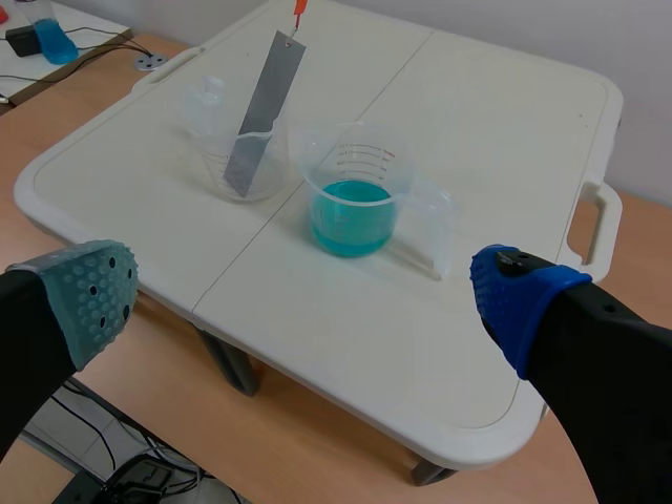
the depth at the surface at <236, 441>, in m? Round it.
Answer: 0.50 m
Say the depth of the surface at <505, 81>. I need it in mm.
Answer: 548 mm
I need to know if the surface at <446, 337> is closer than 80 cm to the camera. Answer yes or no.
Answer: yes
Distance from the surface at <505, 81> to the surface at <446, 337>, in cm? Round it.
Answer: 39 cm
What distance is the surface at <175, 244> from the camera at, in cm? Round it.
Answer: 39 cm
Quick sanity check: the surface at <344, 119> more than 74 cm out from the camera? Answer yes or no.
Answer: no
